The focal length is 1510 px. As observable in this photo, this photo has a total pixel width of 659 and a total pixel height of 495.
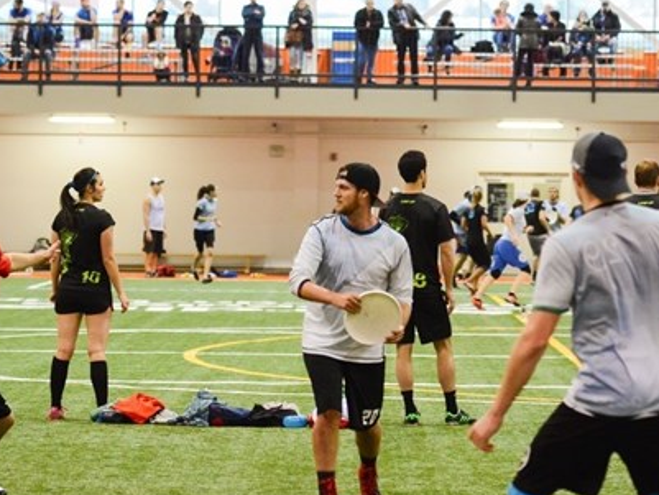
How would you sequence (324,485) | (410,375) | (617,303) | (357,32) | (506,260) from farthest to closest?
1. (357,32)
2. (506,260)
3. (410,375)
4. (324,485)
5. (617,303)

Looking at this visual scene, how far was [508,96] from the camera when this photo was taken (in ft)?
113

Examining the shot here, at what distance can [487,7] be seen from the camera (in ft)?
134

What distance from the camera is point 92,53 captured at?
3612cm

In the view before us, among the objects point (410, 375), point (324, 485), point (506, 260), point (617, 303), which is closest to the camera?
point (617, 303)

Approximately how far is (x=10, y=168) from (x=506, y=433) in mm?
28957

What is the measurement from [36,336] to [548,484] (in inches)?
570

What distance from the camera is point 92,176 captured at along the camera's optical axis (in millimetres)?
11927

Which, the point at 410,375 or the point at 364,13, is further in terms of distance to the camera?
the point at 364,13

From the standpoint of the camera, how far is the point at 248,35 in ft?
114

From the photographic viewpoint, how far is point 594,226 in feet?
18.3

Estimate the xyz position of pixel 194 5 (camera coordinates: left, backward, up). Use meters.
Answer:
(3.67, -41.22, 6.59)

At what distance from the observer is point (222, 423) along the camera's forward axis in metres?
11.8

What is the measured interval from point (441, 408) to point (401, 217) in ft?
6.83

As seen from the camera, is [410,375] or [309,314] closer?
[309,314]

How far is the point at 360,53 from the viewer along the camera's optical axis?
114ft

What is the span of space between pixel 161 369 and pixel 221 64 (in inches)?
792

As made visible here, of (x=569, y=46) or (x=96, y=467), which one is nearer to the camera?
(x=96, y=467)

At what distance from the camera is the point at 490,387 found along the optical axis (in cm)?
1456

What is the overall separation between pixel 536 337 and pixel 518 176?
108 ft

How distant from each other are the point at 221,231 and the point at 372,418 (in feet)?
99.3

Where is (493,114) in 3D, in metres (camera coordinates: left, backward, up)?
(-3.75, -34.39, 3.04)

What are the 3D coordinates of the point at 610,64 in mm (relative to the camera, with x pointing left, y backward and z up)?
(-6638, -35565, 4309)
